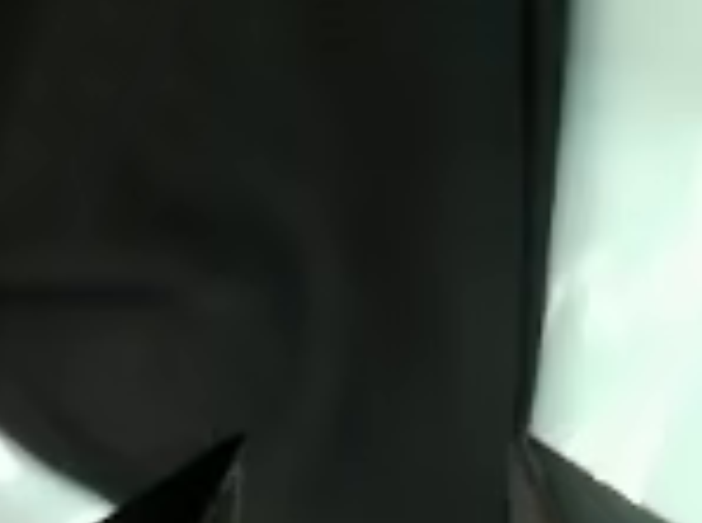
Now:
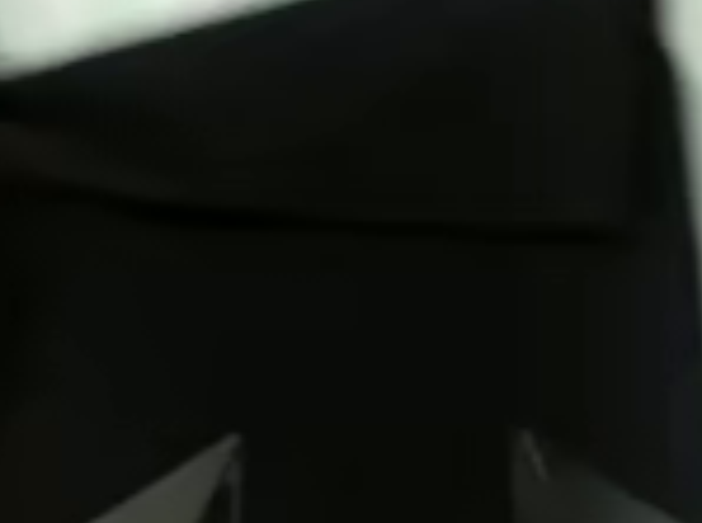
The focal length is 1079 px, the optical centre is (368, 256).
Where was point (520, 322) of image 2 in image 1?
out of view
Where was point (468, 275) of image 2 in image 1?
out of view
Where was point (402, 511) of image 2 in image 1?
out of view
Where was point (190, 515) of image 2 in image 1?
on the gripper
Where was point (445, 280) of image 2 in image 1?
out of view
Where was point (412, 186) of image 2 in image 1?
out of view
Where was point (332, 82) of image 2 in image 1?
out of view
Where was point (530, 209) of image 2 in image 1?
out of view
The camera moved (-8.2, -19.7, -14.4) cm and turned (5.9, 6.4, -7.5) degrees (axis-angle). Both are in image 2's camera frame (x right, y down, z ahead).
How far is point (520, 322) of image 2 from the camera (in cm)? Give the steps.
Same point in image 1: out of view, so can't triangulate
Depth by eye ≈ 33.5 cm
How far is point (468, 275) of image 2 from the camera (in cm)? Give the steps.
Same point in image 1: out of view, so can't triangulate
Depth by eye ≈ 34.3 cm
